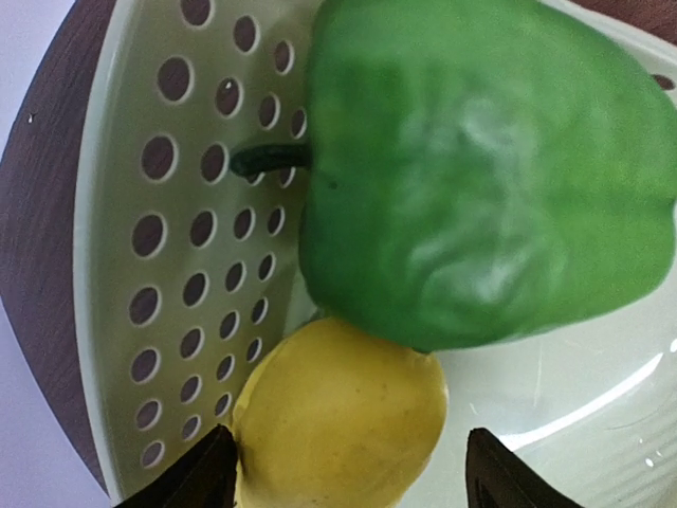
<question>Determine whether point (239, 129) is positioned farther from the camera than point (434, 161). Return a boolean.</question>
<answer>True</answer>
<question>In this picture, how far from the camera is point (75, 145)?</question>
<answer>Looks like 0.164 metres.</answer>
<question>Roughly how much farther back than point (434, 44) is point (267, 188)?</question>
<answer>It's 0.051 metres deeper.</answer>
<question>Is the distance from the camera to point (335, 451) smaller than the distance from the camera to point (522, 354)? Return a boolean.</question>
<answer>True</answer>
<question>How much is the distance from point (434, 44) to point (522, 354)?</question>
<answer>I get 0.100 metres.</answer>
